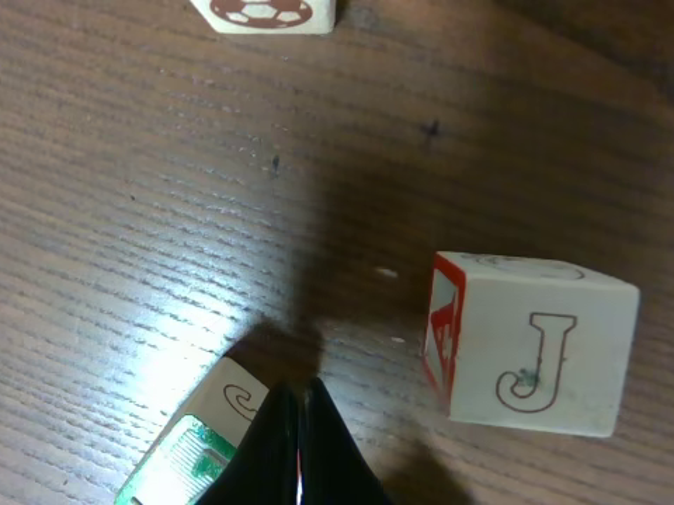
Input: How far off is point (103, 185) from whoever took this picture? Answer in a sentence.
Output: In camera coordinates, point (103, 185) has a depth of 11.4 centimeters.
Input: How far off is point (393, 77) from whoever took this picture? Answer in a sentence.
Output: In camera coordinates, point (393, 77) has a depth of 11.0 centimeters.
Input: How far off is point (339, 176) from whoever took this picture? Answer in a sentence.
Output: In camera coordinates, point (339, 176) has a depth of 11.3 centimeters.
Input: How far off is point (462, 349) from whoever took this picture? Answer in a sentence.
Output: In camera coordinates, point (462, 349) has a depth of 8.8 centimeters.
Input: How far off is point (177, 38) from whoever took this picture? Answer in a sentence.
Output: In camera coordinates, point (177, 38) has a depth of 10.8 centimeters.
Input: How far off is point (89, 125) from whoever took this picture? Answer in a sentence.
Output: In camera coordinates, point (89, 125) has a depth of 11.1 centimeters.
